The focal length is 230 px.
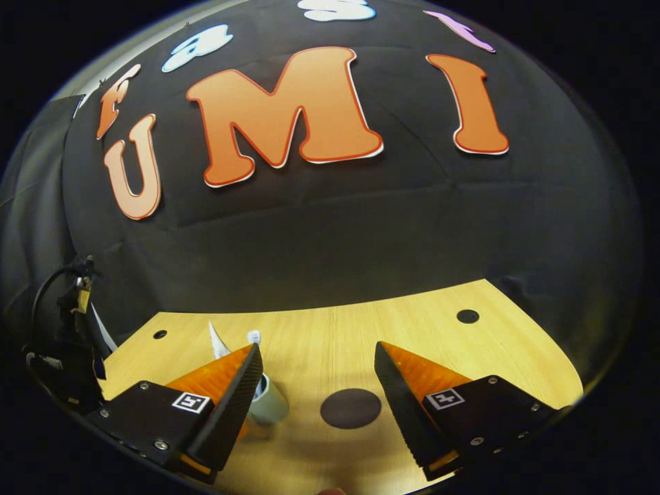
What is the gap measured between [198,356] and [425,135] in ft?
2.332

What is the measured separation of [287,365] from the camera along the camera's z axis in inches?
14.00

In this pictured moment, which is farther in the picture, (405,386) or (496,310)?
(496,310)

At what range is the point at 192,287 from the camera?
1.782 feet

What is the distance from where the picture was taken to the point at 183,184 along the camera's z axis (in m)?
0.403

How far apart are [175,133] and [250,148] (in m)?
0.206

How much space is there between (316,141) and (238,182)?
0.590ft

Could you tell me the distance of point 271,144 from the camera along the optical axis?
36.3 cm

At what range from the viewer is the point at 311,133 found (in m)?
0.350

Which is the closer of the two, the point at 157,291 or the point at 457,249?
the point at 457,249

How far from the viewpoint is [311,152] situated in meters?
0.370

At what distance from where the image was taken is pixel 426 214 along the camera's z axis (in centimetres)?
41.2

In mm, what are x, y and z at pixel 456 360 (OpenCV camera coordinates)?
(216, 208, 277)

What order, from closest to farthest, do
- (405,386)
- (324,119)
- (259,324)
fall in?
(405,386) < (324,119) < (259,324)

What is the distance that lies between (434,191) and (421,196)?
2.9 centimetres

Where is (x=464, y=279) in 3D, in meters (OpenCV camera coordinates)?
(0.343, 0.088, 0.481)

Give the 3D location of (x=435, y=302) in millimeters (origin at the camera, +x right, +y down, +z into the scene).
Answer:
(247, 142, 455)

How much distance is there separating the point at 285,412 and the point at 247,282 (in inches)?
14.53

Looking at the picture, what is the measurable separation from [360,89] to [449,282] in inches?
20.49

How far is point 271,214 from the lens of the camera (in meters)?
0.435

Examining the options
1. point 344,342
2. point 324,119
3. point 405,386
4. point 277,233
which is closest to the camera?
point 405,386

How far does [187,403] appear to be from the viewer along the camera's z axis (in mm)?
54
